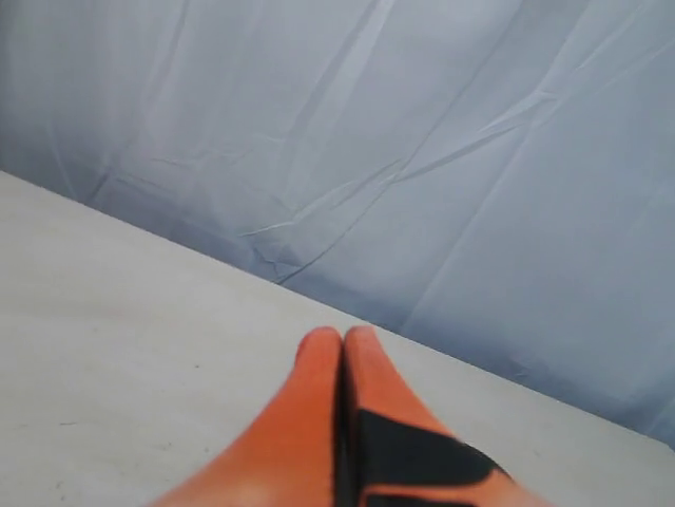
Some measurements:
[request] At what distance from the camera does the point at 224,167 appear?
[reply] ~71.3cm
[request] At what distance from the camera does the blue backdrop at pixel 475,158 appear?
[reply] ~74.5cm
[request] At what distance from the camera does the point at 127,313 appear?
[reply] ~49.8cm
[request] At what distance from the camera does the point at 595,298 appear?
[reply] ~85.6cm
[request] At what distance from the camera does the point at 531,23 appear?
[reply] ~68.0cm
